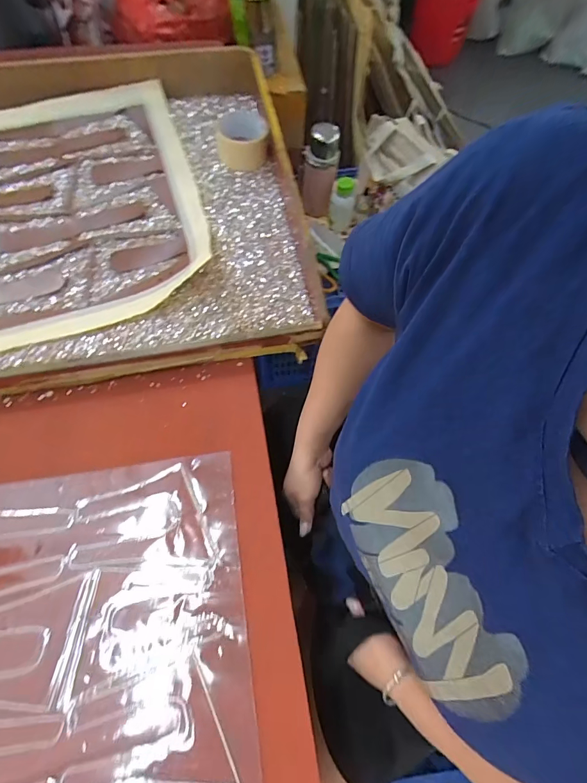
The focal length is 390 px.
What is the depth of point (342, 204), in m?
0.941
